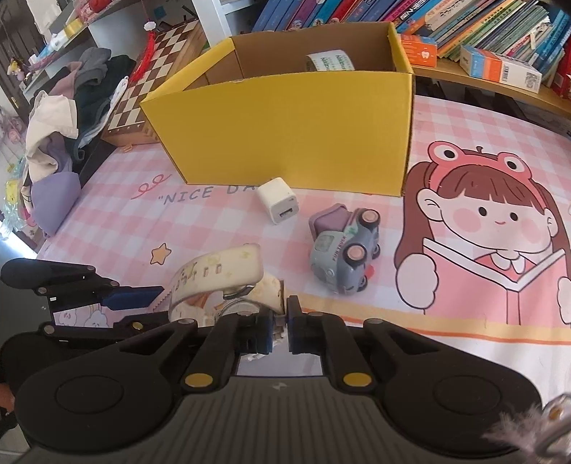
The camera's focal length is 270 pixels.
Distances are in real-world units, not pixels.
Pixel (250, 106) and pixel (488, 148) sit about twenty-eight centimetres from each other.
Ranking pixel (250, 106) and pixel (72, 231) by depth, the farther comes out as pixel (72, 231).
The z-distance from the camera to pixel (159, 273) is twenty-three centimetres.
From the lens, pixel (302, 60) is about thirty-three centimetres away.
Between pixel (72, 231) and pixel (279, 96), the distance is thirty-six centimetres.
